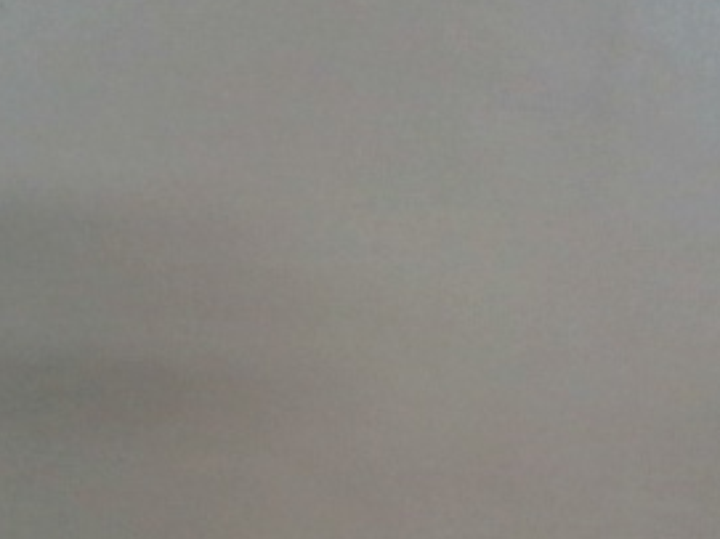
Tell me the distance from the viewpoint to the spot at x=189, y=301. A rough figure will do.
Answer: 22 in
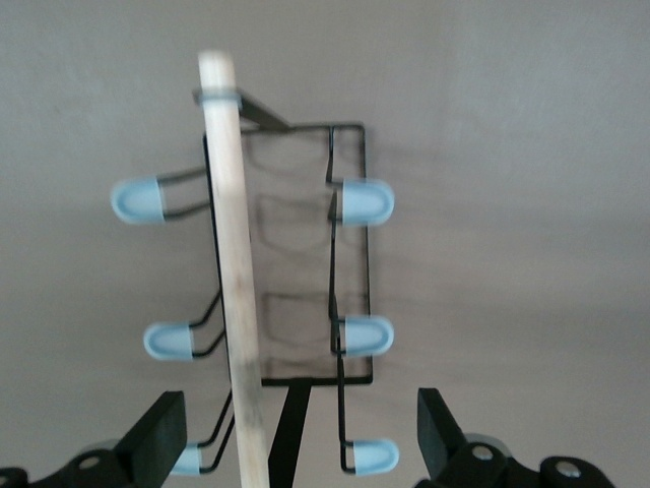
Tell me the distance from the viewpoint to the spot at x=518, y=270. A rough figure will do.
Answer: 13 in
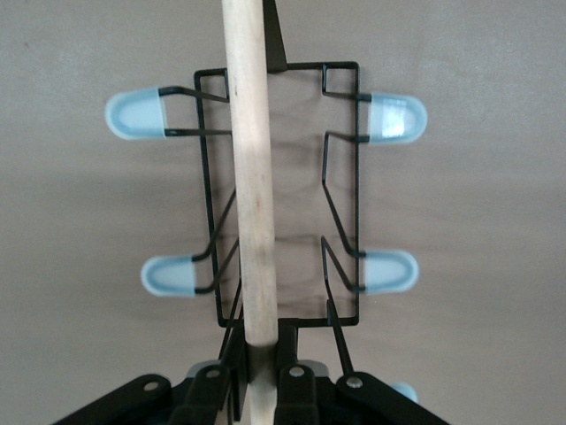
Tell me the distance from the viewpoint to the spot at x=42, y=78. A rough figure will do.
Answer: 11 in
